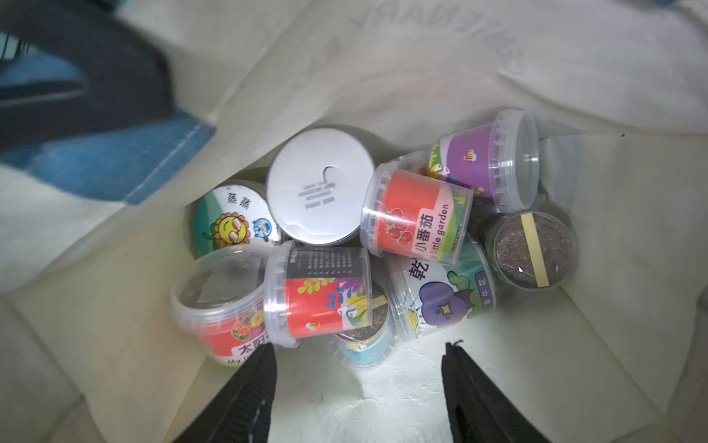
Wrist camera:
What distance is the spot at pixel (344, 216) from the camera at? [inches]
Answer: The spot at pixel (344, 216) sits about 7.1 in away.
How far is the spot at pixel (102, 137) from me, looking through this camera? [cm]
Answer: Looks like 6.3 cm.
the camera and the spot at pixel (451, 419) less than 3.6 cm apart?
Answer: No.
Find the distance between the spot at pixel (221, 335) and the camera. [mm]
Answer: That's 156 mm.
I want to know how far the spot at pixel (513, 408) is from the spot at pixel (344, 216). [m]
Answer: About 0.134 m apart.
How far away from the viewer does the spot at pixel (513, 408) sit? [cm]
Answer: Maybe 6.5 cm.
